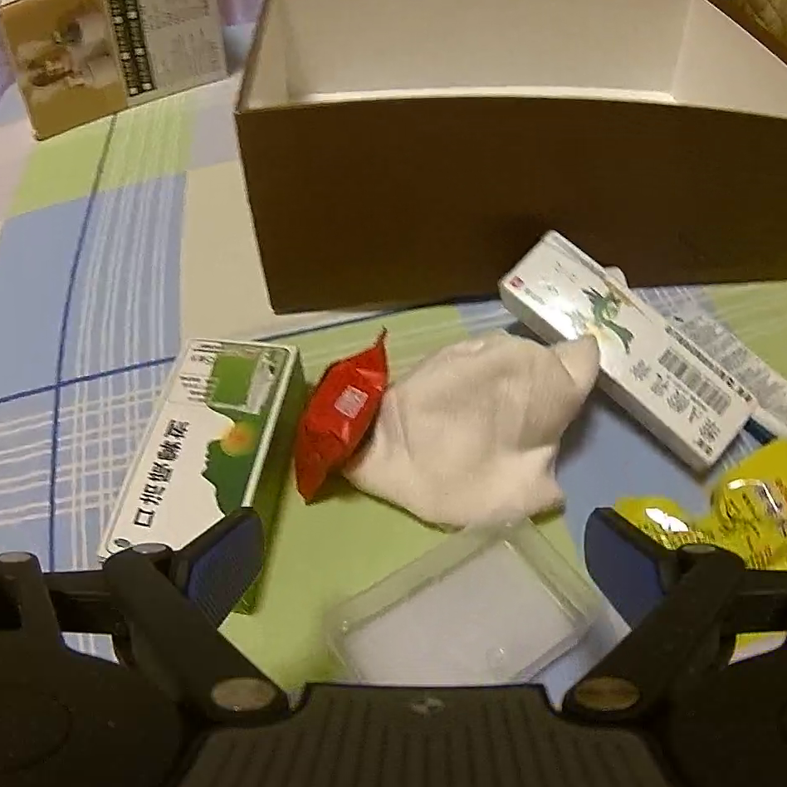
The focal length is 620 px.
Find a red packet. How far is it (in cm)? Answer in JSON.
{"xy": [343, 416], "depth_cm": 23.6}
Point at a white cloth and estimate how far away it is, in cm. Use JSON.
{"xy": [476, 425], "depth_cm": 23.6}
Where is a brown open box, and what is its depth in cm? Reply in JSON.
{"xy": [549, 196], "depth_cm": 27.6}
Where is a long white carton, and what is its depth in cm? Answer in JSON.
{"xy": [624, 346], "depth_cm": 26.2}
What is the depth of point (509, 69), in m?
0.463
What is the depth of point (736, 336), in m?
0.308
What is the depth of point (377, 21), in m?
0.417
